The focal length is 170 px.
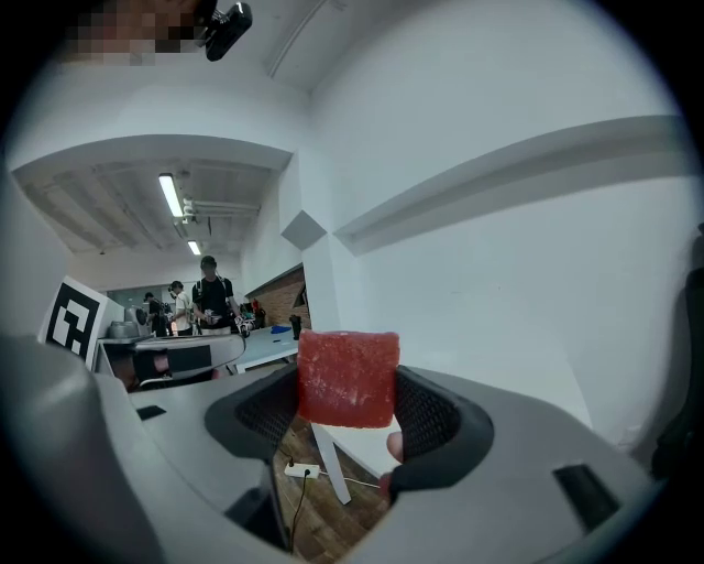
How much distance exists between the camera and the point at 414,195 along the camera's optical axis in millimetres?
642

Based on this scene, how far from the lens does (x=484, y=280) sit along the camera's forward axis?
1.787ft

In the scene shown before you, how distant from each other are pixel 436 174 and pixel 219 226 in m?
4.55

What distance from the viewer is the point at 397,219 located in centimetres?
81.6

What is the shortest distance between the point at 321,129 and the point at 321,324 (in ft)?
4.83

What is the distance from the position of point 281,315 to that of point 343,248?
194.6 cm

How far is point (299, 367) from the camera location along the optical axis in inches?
3.37

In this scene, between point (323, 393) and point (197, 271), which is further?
point (197, 271)

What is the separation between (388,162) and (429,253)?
45.1cm

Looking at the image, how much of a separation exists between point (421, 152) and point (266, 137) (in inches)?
41.55

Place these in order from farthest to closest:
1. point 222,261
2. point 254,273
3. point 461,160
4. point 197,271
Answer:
1. point 222,261
2. point 197,271
3. point 254,273
4. point 461,160

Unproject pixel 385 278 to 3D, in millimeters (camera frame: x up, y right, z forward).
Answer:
(21, 187, 913)

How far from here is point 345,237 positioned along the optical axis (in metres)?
1.06

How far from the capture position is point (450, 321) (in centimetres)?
65.8

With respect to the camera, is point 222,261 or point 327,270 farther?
point 222,261

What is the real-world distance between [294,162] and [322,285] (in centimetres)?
88.0

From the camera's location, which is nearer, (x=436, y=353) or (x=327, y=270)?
(x=436, y=353)

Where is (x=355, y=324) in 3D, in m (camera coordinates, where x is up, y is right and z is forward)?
(-0.265, 0.025, 1.019)

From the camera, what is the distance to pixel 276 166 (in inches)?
42.52

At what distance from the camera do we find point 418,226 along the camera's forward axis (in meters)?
0.74

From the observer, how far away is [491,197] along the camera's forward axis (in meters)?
0.48

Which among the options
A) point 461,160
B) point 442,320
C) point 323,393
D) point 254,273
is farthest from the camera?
point 254,273

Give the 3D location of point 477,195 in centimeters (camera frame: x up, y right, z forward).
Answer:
(34.1, 49.8, 52.0)
